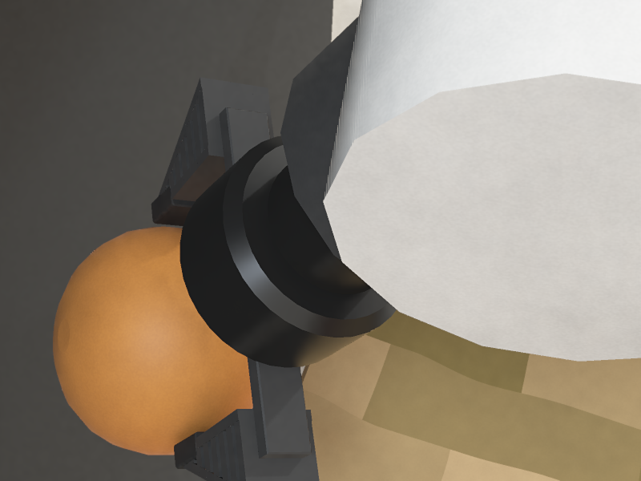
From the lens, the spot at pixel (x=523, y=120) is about 229 mm away.
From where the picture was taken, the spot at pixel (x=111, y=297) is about 419 mm away.
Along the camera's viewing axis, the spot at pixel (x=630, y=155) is 232 mm out.
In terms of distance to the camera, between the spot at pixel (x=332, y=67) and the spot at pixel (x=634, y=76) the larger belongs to the spot at pixel (x=332, y=67).
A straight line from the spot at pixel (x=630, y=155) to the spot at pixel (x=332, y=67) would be 96 mm long.
